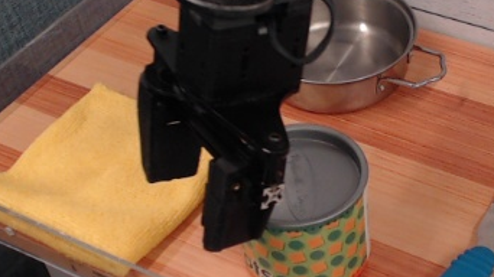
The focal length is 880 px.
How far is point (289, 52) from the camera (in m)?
0.360
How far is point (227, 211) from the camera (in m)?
0.350
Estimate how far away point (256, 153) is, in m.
0.344
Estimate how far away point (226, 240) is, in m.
0.363
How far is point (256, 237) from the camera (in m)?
0.381
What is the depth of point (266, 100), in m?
0.358
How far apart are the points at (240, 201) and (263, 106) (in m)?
0.039
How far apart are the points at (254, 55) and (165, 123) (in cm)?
6.9
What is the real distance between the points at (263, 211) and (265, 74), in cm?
5.8
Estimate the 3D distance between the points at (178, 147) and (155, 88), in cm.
3.4
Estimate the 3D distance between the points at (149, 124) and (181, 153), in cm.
2.6
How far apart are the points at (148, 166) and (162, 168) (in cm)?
0.7
